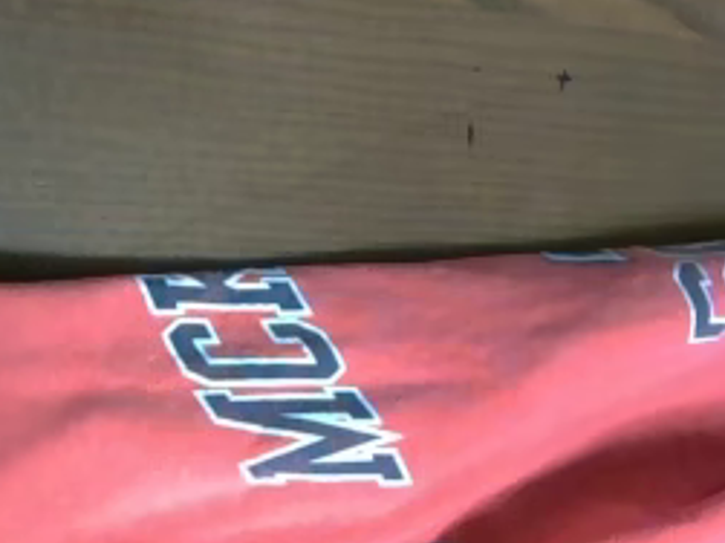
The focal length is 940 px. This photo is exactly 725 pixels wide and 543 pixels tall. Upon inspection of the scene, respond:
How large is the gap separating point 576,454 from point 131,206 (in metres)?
0.16

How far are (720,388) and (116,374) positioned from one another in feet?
0.70

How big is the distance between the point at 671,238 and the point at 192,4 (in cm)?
18.9

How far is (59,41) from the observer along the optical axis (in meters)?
0.22

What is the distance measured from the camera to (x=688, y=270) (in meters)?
0.32

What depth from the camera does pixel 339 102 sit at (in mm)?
262

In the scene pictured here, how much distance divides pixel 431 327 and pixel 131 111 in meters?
0.10

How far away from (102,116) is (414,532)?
14.2cm

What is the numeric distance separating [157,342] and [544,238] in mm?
136

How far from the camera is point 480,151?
292 millimetres

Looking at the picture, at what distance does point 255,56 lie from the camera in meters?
0.25

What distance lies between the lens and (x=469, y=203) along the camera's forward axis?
0.959ft

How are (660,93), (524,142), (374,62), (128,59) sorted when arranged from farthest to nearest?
(660,93)
(524,142)
(374,62)
(128,59)

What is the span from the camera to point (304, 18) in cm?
25.2

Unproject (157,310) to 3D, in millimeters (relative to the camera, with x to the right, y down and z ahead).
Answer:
(-51, 10, 229)

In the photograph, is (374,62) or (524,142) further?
(524,142)

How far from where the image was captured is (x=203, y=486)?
23.2cm

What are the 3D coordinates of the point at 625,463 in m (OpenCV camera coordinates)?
(0.080, 0.061, 0.321)

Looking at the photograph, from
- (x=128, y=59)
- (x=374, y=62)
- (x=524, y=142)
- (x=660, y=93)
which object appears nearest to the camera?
(x=128, y=59)

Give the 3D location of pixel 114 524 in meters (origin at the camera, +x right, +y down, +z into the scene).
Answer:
(-0.061, 0.063, 0.225)

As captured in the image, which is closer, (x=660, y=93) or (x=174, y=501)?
(x=174, y=501)

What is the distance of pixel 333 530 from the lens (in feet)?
0.83
